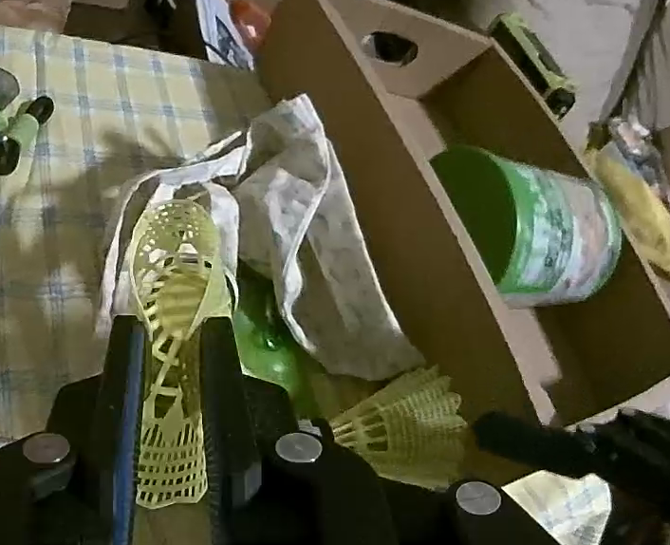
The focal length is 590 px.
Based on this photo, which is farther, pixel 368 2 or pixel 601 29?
pixel 601 29

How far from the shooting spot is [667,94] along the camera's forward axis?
4.390 ft

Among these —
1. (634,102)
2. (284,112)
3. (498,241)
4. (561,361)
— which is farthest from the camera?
(634,102)

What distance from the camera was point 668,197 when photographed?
117.0 centimetres

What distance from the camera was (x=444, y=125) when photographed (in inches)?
21.83

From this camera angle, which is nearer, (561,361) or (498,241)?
(498,241)

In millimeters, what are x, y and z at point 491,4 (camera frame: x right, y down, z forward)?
(297, -444, 931)

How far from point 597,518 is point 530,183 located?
24.2cm

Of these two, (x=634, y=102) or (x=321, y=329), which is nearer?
(x=321, y=329)

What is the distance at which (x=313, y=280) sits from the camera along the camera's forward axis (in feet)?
1.00

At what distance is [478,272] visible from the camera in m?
0.28

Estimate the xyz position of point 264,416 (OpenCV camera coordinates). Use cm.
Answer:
(-1.1, 2.3, 9.3)

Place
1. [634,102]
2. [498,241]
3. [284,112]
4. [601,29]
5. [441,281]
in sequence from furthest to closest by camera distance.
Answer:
[634,102], [601,29], [498,241], [441,281], [284,112]

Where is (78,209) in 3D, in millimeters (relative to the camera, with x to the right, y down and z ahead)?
(-134, -32, 287)

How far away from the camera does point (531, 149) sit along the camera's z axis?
498 mm

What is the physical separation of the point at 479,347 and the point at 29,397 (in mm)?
204

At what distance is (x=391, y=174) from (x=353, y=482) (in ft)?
0.87

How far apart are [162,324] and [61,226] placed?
171mm

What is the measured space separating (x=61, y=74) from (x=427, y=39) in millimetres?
320

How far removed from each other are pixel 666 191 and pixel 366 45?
100.0 centimetres

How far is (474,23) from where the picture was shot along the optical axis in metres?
0.94

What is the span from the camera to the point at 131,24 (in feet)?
2.25

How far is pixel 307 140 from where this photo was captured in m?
0.28
